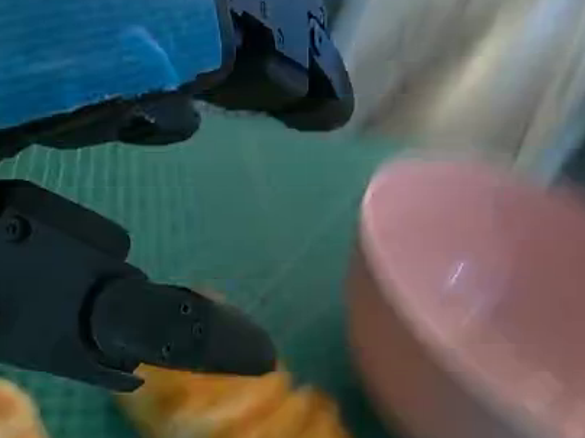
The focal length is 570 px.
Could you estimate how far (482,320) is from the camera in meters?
0.355

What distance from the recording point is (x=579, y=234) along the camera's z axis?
347 millimetres

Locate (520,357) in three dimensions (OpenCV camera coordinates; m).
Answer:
(0.133, 0.082, 0.344)

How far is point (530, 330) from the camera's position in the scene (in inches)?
13.76

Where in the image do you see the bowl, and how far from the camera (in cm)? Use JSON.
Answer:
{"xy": [527, 336], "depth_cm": 34.9}

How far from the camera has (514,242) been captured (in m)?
0.360

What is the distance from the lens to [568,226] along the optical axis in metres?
0.349

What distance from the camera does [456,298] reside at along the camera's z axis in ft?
1.169

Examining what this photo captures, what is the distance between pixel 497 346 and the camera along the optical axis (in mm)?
347

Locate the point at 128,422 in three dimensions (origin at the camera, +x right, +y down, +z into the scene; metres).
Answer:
(-0.075, 0.094, 0.251)

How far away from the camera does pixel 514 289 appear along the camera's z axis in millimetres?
359
